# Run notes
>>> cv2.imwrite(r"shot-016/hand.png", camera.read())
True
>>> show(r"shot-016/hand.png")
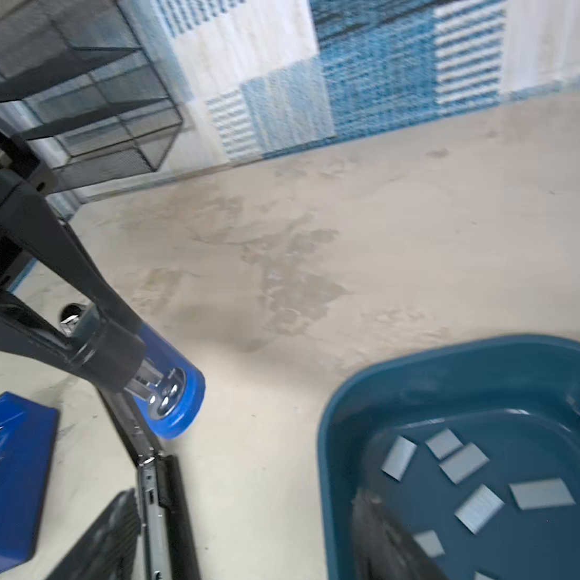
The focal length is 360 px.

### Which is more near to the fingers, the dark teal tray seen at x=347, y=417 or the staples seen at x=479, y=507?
dark teal tray

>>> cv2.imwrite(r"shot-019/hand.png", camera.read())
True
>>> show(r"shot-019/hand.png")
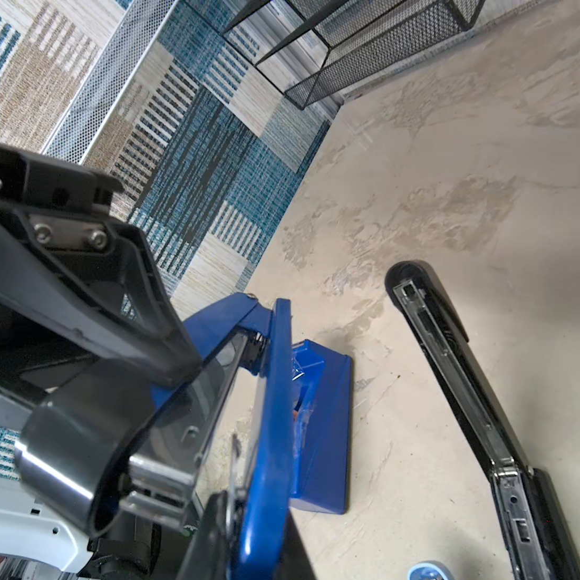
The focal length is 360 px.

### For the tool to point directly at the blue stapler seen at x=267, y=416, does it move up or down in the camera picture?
up

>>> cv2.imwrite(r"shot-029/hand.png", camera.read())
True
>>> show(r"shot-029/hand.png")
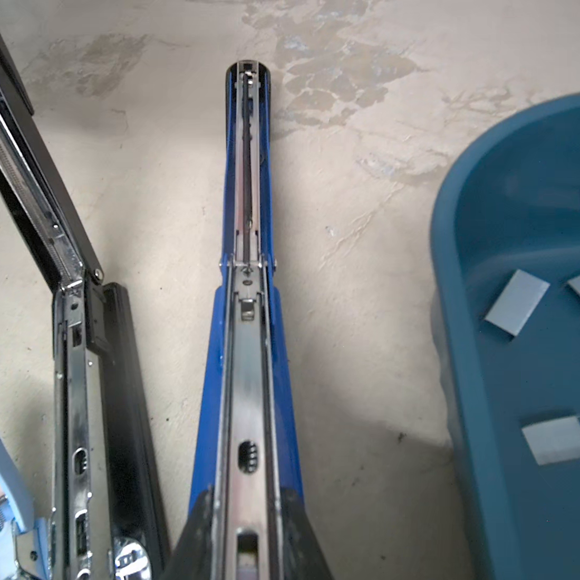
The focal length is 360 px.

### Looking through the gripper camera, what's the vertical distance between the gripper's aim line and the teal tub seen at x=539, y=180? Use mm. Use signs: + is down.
-69

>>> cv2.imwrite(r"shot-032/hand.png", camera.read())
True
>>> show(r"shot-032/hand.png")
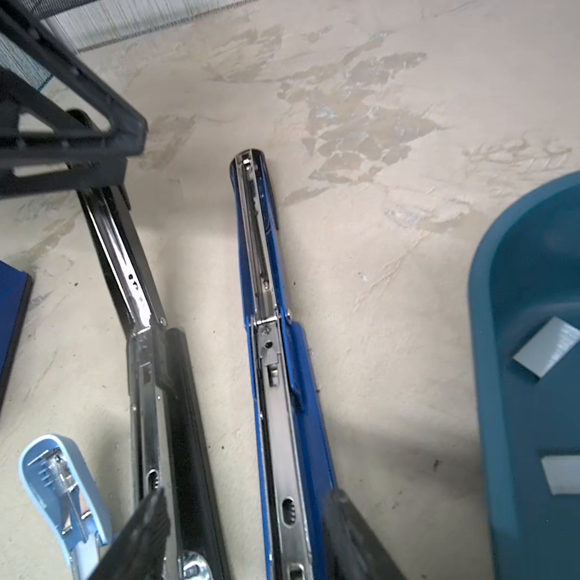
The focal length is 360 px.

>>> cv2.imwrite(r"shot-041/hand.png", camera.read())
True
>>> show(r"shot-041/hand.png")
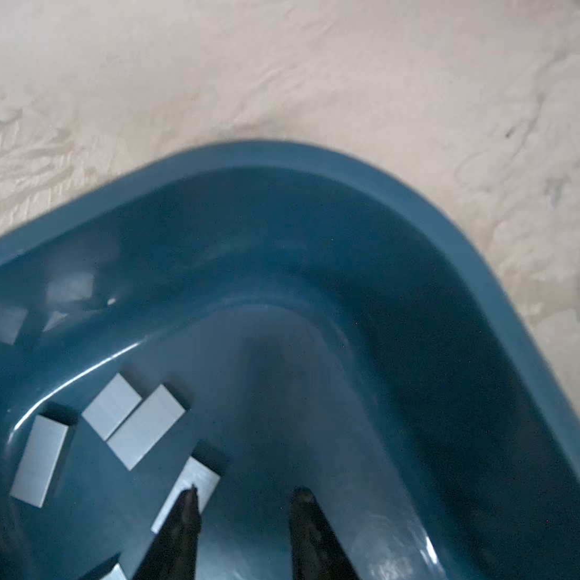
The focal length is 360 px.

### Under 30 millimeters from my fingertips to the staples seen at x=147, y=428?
nope

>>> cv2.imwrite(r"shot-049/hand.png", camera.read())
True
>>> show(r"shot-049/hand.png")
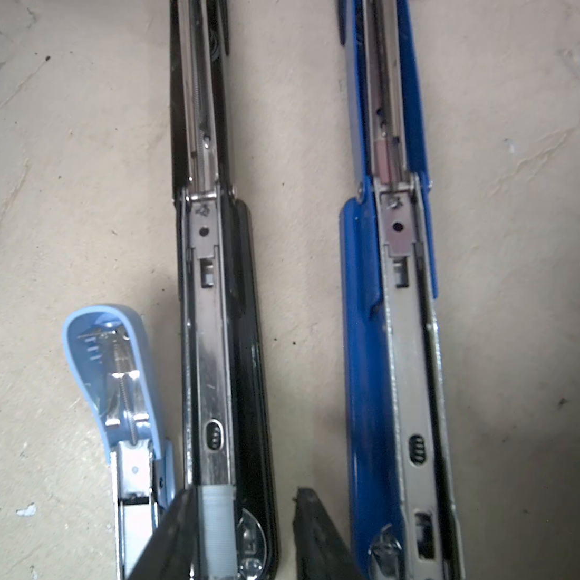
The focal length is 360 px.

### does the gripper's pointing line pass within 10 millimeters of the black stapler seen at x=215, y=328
nope

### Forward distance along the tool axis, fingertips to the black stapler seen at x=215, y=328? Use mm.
52

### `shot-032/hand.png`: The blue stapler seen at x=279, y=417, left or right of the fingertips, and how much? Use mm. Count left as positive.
-17

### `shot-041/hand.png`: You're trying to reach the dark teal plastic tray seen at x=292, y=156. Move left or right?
right

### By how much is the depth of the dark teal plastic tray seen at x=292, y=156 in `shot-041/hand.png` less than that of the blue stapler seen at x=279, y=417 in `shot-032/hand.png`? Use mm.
89

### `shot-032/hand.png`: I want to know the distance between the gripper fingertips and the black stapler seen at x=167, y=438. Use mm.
94

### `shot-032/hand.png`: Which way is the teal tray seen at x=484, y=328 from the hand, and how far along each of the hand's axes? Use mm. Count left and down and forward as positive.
(-74, -34, +33)

